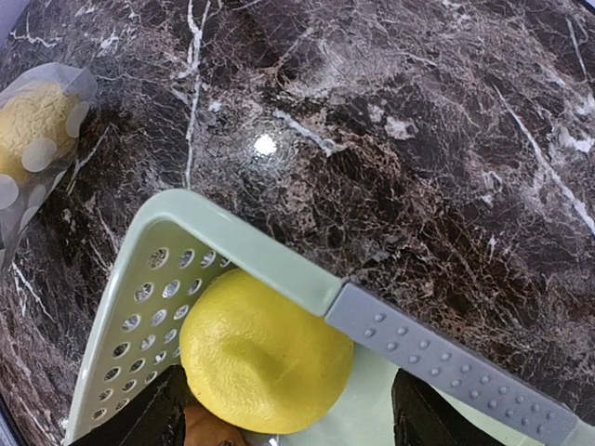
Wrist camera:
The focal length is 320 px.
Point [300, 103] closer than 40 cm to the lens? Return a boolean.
true

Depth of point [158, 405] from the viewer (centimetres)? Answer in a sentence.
Along the camera's viewing axis, point [158, 405] is 7.1 cm out.

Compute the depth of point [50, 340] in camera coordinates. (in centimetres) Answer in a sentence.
From the lens, point [50, 340] is about 22.7 cm away.

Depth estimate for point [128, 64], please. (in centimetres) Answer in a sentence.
Point [128, 64] has a depth from the camera of 21.4 cm.

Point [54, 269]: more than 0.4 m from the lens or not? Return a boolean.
false

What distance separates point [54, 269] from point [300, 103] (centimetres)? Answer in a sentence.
Point [300, 103] lies at a distance from point [54, 269] of about 24.6 cm.

